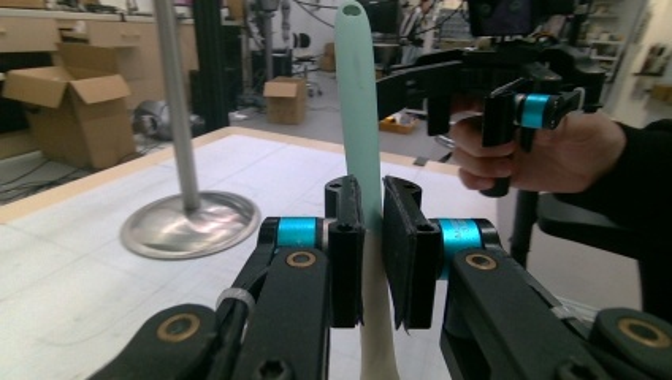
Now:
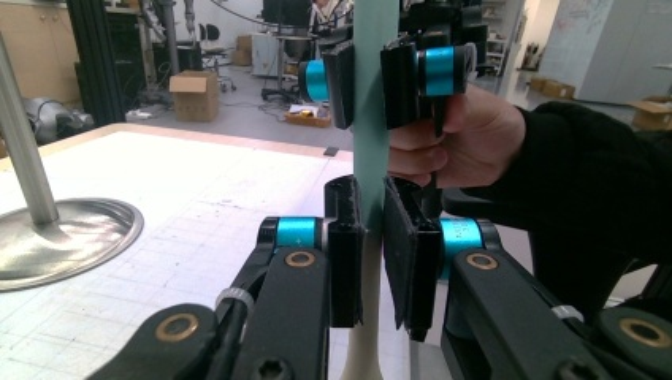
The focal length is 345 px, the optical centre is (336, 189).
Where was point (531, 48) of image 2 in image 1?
[656, 49]
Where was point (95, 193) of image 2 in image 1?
[221, 188]
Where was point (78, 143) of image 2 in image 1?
[204, 143]
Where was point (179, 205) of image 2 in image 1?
[288, 202]
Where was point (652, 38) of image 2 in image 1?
out of view
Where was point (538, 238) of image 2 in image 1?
[648, 267]
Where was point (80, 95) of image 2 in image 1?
[191, 98]
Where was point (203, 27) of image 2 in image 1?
[296, 36]
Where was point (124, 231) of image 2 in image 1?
[245, 222]
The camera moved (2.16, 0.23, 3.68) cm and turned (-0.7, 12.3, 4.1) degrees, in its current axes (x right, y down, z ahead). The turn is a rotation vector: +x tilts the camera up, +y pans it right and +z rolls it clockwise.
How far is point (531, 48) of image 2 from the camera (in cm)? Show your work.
Match in image 1: (656, 49)
Lens distortion: small
Without the rotation = (656, 49) rotated by (0.7, -12.3, -4.1) degrees = (532, 48)
Parallax in x = 532 - 531 = 1 px, too small to triangulate
Depth ≈ 409.0 cm
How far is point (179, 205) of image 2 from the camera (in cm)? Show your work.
Match in image 1: (288, 202)
Lens distortion: small
Without the rotation = (288, 202) rotated by (0.7, -12.3, -4.1) degrees = (210, 205)
Parallax in x = 210 - 179 = 31 px
Pixels from centre = 210 - 336 = -126 px
Depth = (focal length · move right - pixels from centre · move ahead) / parallax = (345 · 2.16 - (-126) · 3.68) / 31 = (745.2 - (-463.68)) / 31 = 1208.88 / 31 = 39.0 cm
